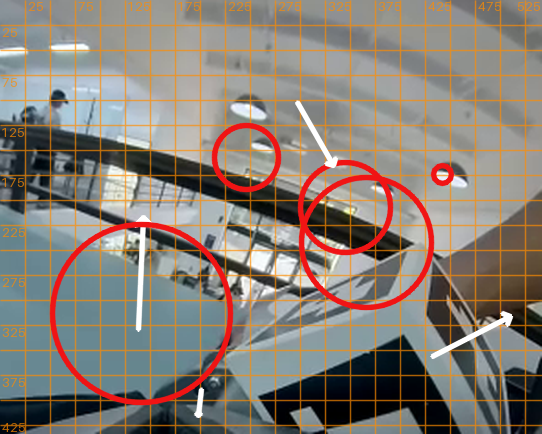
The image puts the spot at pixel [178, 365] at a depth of 31 cm.
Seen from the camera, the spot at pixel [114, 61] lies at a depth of 315 cm.
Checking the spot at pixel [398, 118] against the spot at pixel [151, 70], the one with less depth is the spot at pixel [151, 70].
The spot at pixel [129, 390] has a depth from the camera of 23 cm.
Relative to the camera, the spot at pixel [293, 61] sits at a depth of 499 cm.
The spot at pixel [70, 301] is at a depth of 32 cm.
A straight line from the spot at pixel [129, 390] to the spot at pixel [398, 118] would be 638 cm long.
